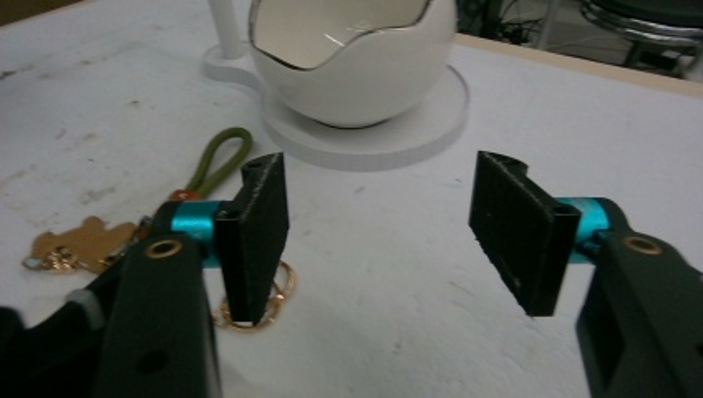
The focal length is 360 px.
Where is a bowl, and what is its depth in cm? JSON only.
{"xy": [350, 55], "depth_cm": 18.8}
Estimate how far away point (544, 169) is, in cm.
23.9
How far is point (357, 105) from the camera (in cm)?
21.7
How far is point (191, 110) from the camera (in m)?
0.304
